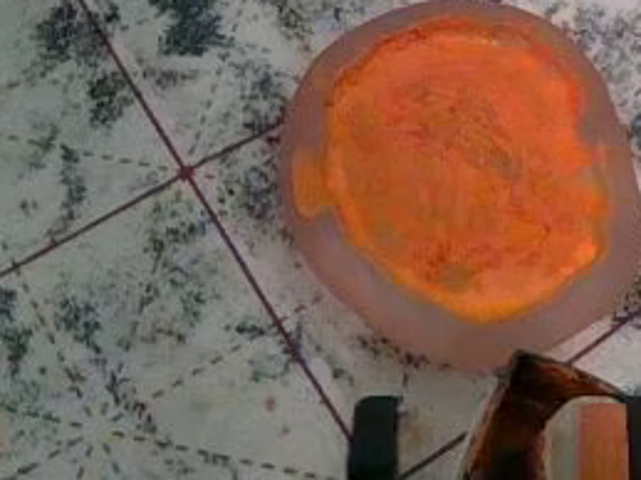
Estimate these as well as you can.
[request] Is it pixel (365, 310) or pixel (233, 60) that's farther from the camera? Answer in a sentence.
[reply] Pixel (233, 60) lies farther out.
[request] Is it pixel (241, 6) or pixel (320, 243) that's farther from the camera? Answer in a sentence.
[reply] Pixel (241, 6) lies farther out.
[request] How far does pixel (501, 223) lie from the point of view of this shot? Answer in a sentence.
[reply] The depth is 9.5 in.
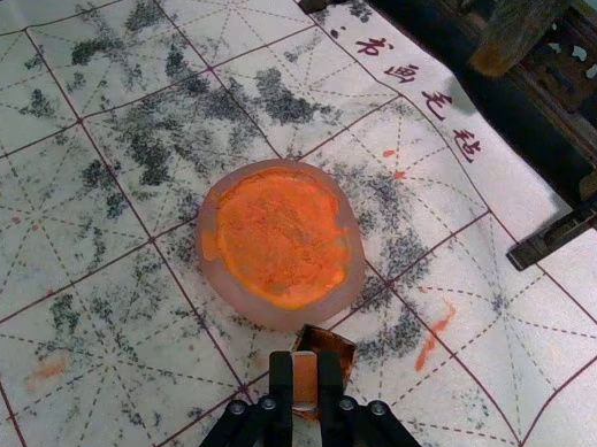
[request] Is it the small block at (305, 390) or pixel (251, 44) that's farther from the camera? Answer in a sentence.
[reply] Pixel (251, 44) lies farther out.
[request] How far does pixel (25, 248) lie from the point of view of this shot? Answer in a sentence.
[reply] The depth is 9.6 in.
